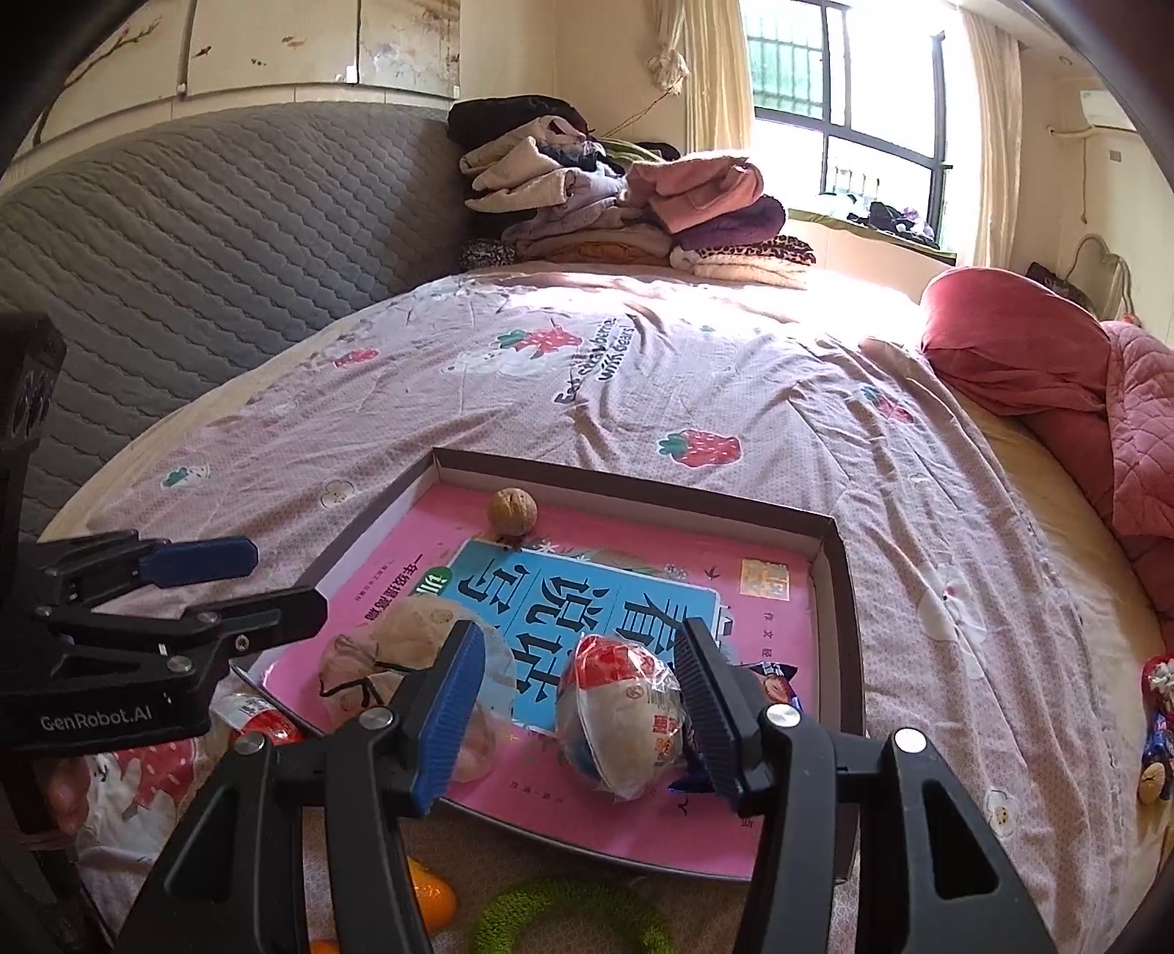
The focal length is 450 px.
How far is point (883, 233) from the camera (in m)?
1.83
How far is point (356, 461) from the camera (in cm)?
35.3
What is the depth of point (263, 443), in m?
0.40
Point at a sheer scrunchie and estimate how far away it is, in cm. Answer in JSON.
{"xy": [382, 654], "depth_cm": 17.8}
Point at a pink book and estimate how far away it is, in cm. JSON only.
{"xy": [441, 529], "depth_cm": 30.9}
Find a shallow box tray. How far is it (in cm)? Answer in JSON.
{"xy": [837, 566], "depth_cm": 24.5}
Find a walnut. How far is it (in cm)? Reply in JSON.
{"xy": [512, 511], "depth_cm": 29.2}
